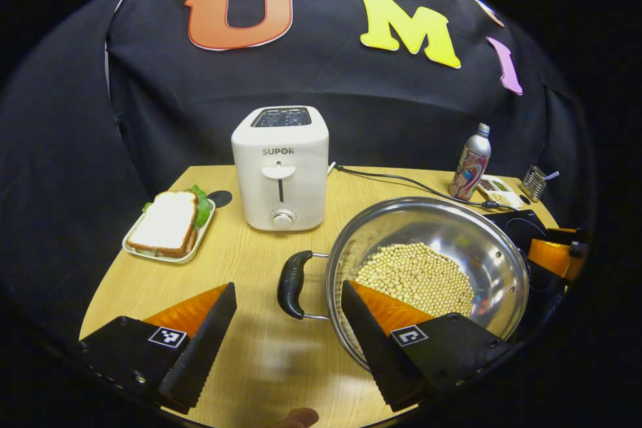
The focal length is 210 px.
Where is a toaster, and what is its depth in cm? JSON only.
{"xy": [280, 168], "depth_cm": 22.9}
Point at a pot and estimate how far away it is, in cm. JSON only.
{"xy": [431, 234], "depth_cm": 25.0}
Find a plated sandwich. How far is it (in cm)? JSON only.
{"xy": [169, 225], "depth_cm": 26.1}
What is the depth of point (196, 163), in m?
0.59
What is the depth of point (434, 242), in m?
0.25
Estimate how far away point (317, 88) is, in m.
0.47
